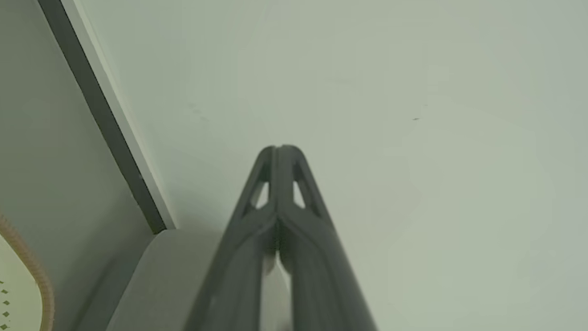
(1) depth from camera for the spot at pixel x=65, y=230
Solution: From where the picture was taken, the spot at pixel x=65, y=230 is about 63.3cm away.
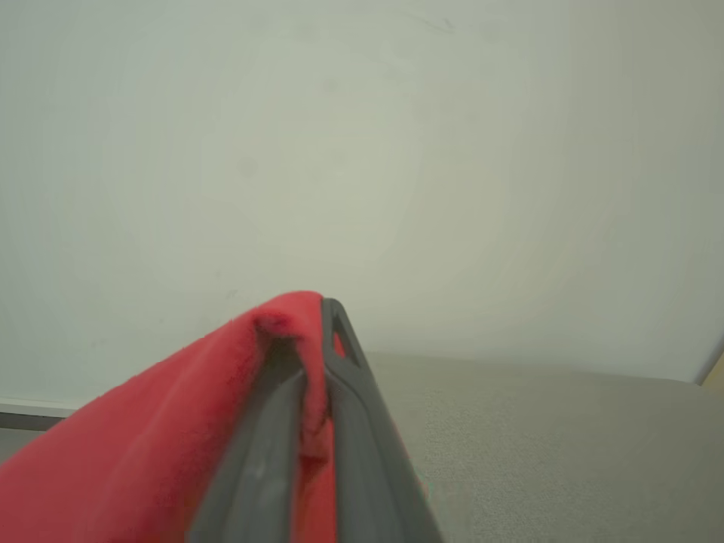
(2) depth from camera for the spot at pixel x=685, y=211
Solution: From where the picture was taken, the spot at pixel x=685, y=211 is about 76.8cm away.
